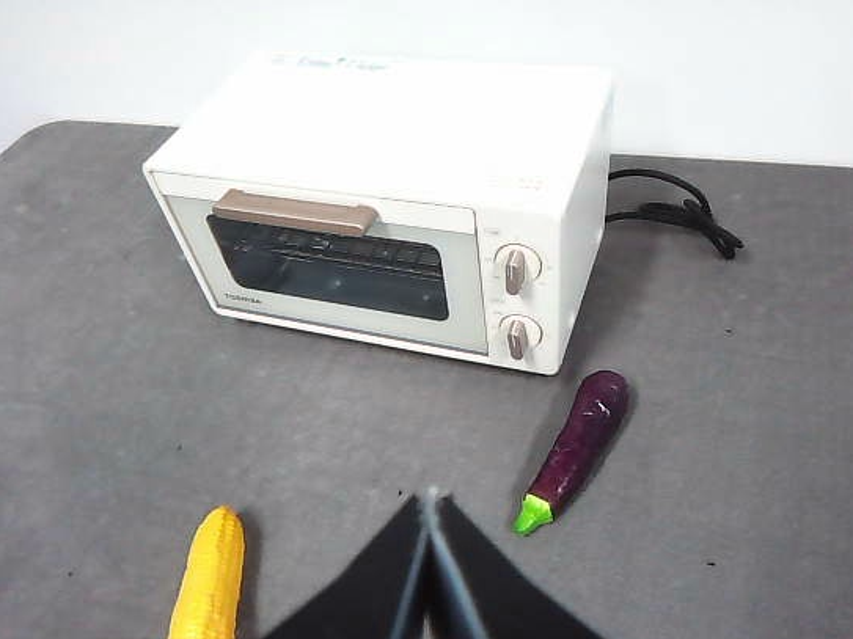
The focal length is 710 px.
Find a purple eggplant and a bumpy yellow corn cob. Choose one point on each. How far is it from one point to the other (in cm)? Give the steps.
Purple eggplant: pixel (599, 408), depth ≈ 58.2 cm
Bumpy yellow corn cob: pixel (205, 616), depth ≈ 50.0 cm
Gap across the image ≈ 32.9 cm
Depth gap = 58.2 − 50.0 = 8.2 cm
Total distance = √(gap across the image² + depth gap²) = √(32.9² + 8.2²) = 33.9 cm
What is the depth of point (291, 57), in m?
0.693
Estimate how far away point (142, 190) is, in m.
0.940
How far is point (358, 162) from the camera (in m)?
0.559
